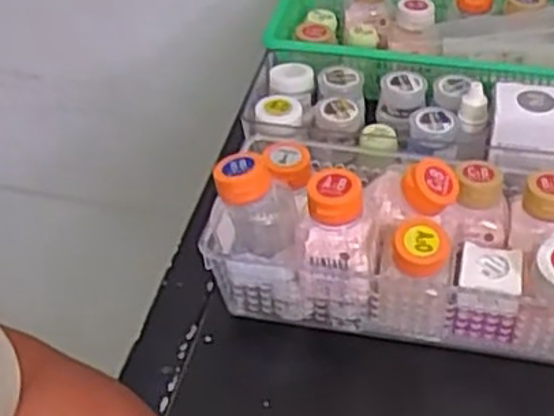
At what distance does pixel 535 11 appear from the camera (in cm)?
59.2

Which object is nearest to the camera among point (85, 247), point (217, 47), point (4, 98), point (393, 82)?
point (393, 82)

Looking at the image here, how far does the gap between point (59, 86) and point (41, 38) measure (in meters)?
0.050

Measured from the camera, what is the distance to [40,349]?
1.290 feet

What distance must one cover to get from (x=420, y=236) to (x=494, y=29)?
22.2cm

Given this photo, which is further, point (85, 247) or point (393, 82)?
point (85, 247)

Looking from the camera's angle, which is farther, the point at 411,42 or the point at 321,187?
the point at 411,42

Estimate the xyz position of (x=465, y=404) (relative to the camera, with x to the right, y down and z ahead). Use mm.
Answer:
(106, 110, 474)

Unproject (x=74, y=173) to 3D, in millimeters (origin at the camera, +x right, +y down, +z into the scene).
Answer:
(-221, -38, 958)

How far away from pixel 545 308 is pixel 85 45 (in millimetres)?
567

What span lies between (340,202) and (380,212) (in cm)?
5.6

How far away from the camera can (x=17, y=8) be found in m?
0.832

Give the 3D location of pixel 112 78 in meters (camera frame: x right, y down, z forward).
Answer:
(-0.164, -0.130, 0.868)

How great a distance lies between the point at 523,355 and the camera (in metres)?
0.476

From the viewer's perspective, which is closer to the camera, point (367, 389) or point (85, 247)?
point (367, 389)

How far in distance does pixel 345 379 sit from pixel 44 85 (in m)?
0.526

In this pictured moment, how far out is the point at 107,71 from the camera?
86.2 cm

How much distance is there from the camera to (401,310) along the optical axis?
0.470 meters

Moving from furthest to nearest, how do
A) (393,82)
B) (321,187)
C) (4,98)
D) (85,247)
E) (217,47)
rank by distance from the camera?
(85,247)
(4,98)
(217,47)
(393,82)
(321,187)

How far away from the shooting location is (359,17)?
0.655 meters

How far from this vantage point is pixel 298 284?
47.3 cm

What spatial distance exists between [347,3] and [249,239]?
25.1cm

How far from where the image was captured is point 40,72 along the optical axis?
0.869 meters
